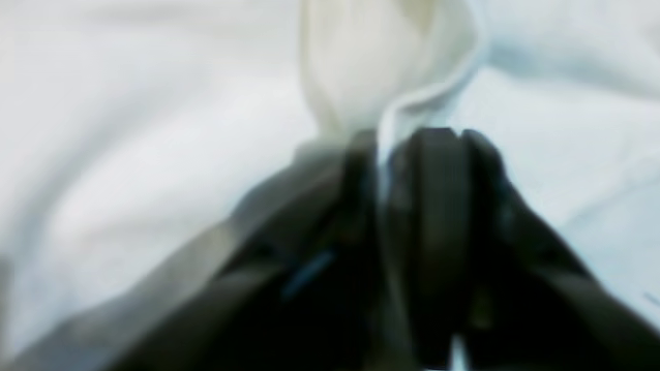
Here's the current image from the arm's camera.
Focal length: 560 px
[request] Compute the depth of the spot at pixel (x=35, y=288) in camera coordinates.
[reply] 144mm.
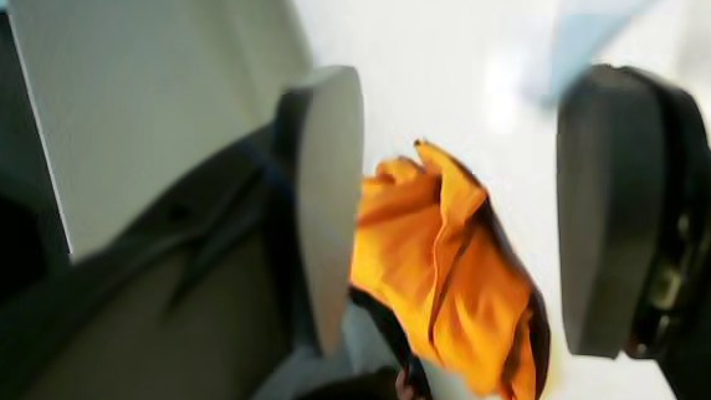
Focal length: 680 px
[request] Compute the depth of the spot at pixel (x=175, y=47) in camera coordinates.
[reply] 999mm.
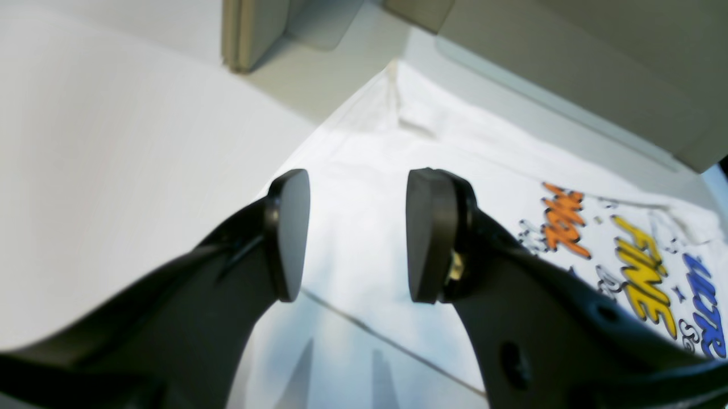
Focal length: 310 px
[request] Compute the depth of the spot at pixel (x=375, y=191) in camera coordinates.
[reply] 261mm.
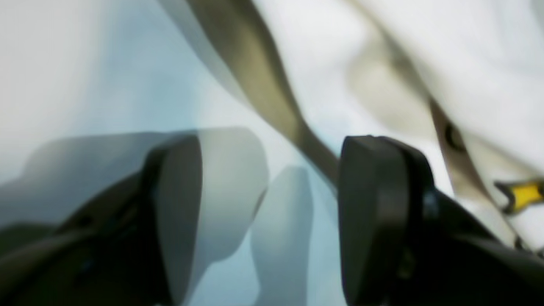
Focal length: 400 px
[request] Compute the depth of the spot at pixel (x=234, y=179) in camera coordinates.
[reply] 138mm.
